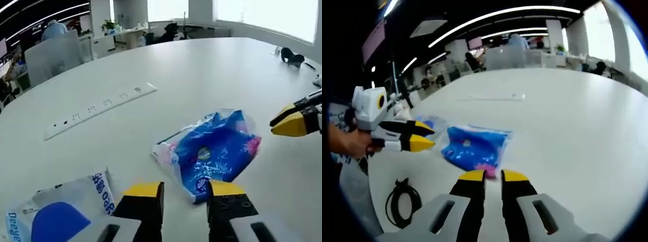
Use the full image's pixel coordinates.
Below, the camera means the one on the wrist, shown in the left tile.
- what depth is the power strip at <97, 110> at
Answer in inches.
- 12.8 in.
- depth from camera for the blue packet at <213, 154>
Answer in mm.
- 180 mm.
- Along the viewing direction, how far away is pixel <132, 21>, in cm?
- 426.8 cm.
